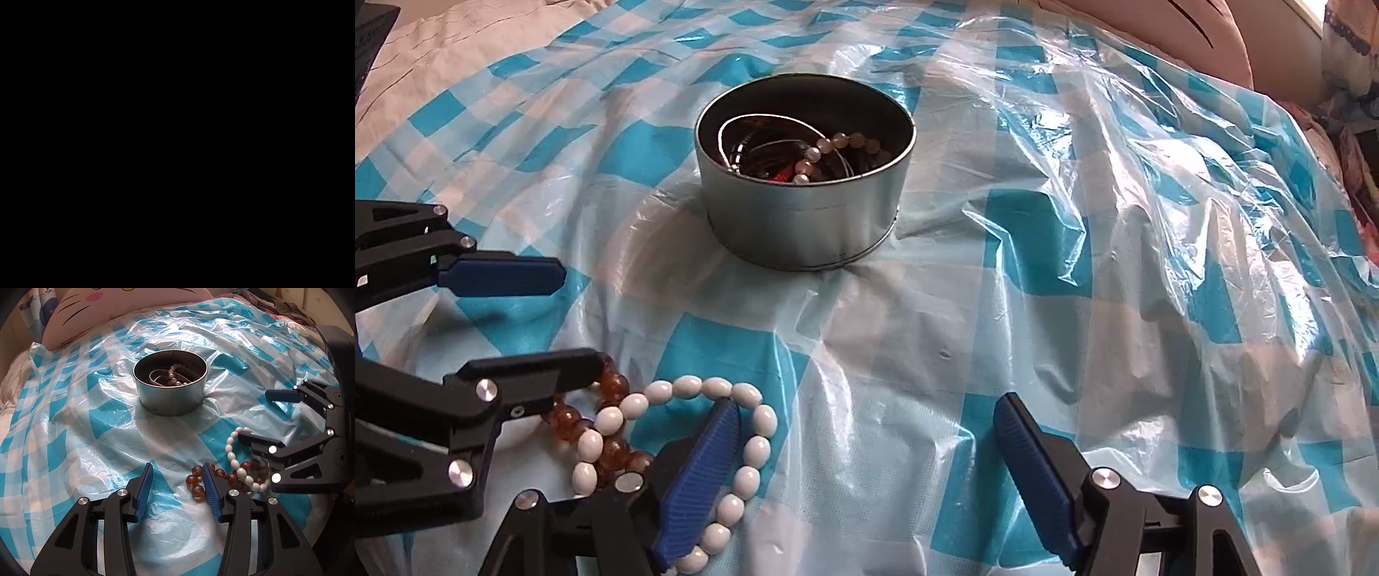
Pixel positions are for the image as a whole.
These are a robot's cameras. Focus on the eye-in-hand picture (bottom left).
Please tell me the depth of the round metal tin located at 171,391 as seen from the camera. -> Approximately 6 inches.
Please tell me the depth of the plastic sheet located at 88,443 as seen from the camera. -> Approximately 6 inches.
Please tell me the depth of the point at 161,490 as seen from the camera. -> Approximately 5 inches.
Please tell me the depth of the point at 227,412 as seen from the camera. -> Approximately 7 inches.
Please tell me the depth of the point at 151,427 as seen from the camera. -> Approximately 6 inches.
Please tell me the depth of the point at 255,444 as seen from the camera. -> Approximately 5 inches.
